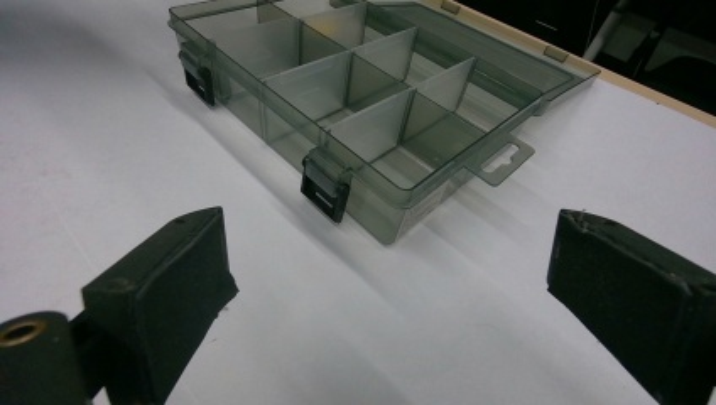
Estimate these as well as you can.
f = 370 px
ok so point (100, 230) and point (31, 113), which one is further away from the camera in this shot point (31, 113)
What's the camera's distance to point (379, 132) in centimeters? Leave out the unit. 20.1
Which sits further from the lens, point (520, 157) or point (49, 264)? point (520, 157)
At what distance from the camera does point (271, 257) appear in centimeters? Leave out the unit. 16.6
